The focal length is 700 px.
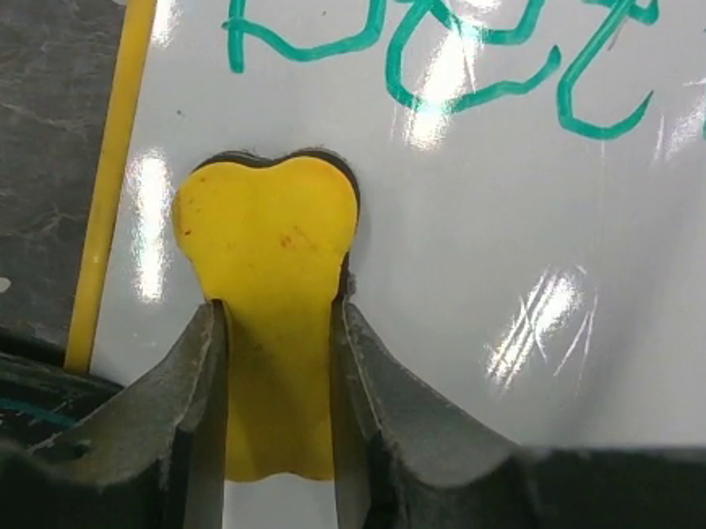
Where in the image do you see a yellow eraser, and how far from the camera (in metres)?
(268,237), 0.143 metres

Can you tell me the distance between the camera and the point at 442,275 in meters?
0.163

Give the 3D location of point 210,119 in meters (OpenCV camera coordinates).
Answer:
(-0.031, -0.032, 0.150)

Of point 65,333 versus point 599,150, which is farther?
point 65,333

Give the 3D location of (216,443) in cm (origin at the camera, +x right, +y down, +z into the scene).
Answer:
(-2.2, 2.9, 11.4)

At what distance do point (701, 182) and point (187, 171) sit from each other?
0.114m

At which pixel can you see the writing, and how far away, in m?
(611, 20), 0.151 m

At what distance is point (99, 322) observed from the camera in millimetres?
162

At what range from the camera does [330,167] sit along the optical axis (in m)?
0.141

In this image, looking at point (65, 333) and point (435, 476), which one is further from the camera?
point (65, 333)

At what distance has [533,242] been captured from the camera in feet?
0.531

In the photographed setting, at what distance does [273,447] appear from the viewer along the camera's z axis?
0.522 ft

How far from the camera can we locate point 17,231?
27.5cm

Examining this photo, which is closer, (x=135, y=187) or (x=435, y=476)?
(x=435, y=476)

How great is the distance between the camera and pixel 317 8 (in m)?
0.145

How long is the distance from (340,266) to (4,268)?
0.183 metres

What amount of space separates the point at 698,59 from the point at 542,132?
0.118 ft

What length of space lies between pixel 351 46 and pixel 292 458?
3.64 inches

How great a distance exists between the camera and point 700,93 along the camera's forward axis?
0.157 meters
